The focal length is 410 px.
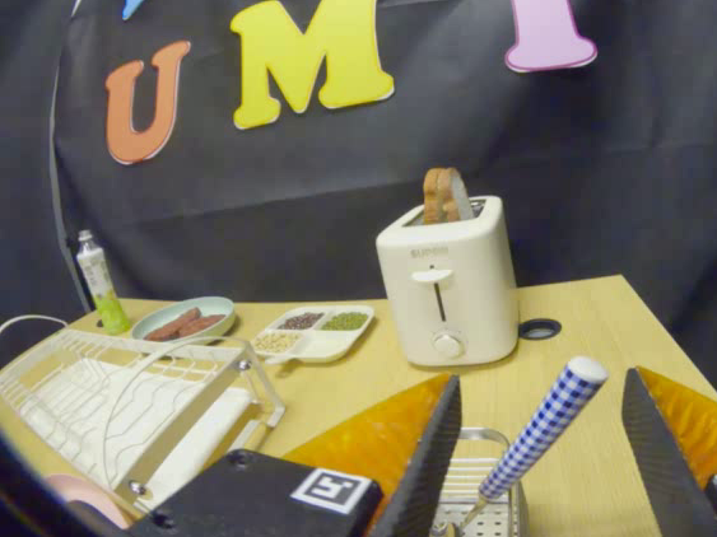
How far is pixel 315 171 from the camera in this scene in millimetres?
730

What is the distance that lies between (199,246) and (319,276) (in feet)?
1.012

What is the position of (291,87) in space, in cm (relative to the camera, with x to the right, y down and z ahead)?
(-15.8, -36.7, 70.1)

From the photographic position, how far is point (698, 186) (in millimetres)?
499

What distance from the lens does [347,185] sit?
71.8cm

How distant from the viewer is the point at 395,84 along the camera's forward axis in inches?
25.15

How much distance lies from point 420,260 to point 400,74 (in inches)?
17.33

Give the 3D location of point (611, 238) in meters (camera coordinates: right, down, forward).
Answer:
(0.421, -0.053, 0.592)

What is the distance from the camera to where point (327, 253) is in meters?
0.767

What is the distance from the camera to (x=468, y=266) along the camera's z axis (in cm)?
37.0

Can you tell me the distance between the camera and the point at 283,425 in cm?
37.8

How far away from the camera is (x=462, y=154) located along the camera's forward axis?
0.637 metres

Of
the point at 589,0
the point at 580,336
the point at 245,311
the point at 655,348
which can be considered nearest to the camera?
the point at 655,348

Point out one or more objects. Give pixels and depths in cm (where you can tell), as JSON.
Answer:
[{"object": "small bowl", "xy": [184, 320]}, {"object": "white wire dish rack", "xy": [122, 398]}, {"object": "white toaster", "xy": [450, 285], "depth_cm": 38.1}, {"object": "dark ring", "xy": [539, 328]}, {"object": "spoon", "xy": [511, 463], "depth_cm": 11.7}, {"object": "bottle", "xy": [99, 283]}]

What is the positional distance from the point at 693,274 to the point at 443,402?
692 mm

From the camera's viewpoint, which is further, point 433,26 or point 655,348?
point 433,26

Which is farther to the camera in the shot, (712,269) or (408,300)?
(712,269)

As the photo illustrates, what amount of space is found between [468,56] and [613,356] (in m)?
0.573
